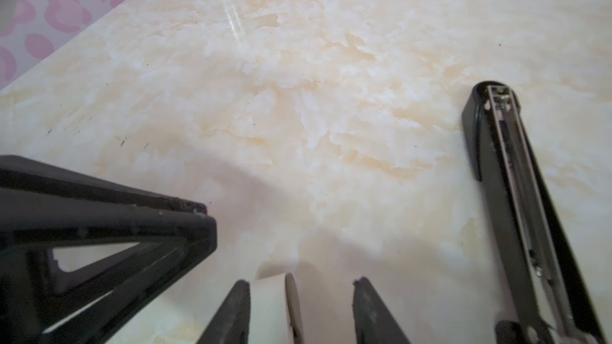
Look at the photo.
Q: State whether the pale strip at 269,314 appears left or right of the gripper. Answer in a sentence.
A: With respect to the fingers, the pale strip at 269,314 is located on the left.
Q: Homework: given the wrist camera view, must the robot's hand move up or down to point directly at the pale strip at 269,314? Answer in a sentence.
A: To aim directly at the pale strip at 269,314, the end effector must shift, in its own camera frame, down.
